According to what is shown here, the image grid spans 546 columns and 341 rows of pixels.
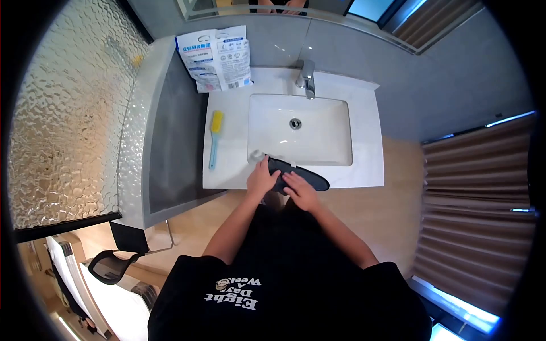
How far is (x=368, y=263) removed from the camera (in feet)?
1.072

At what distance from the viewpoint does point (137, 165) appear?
1.387 feet

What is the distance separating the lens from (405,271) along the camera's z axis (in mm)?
1600

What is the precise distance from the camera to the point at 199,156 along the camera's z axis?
31.17 inches

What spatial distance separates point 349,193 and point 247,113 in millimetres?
1246

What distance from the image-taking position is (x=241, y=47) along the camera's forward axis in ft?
1.517

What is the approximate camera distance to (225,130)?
25.83 inches

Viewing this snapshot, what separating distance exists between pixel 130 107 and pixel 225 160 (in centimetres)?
40.6

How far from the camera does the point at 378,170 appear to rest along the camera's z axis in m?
0.703

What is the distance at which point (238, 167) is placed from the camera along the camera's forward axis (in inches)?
25.81

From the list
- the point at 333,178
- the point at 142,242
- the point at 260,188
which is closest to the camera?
the point at 260,188

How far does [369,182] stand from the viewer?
2.306 feet

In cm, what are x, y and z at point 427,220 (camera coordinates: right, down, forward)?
(193.1, 62.8, 152.5)

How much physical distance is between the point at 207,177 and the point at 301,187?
0.359 m

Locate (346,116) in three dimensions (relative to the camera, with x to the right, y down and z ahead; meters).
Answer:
(0.327, -0.255, 0.735)

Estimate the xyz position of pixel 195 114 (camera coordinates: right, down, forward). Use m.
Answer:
(-0.371, -0.266, 0.727)

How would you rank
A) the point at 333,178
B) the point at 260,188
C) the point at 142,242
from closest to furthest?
1. the point at 260,188
2. the point at 333,178
3. the point at 142,242

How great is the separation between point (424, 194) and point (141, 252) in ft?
9.563

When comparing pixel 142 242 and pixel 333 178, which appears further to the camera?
pixel 142 242

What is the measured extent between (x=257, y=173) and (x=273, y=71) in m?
0.453

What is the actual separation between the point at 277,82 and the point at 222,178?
0.465 meters
